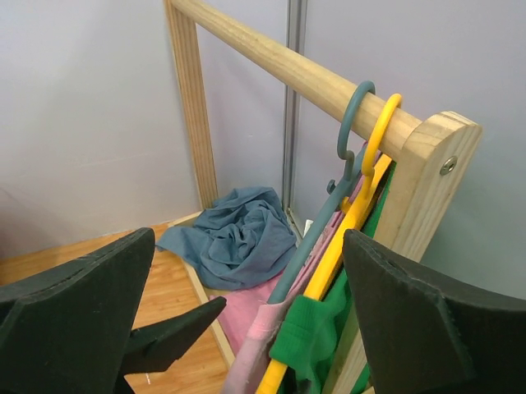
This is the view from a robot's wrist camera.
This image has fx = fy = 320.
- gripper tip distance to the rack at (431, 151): 4.1 inches.
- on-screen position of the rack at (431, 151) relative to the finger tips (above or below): Above.
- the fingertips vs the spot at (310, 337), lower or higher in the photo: Higher.
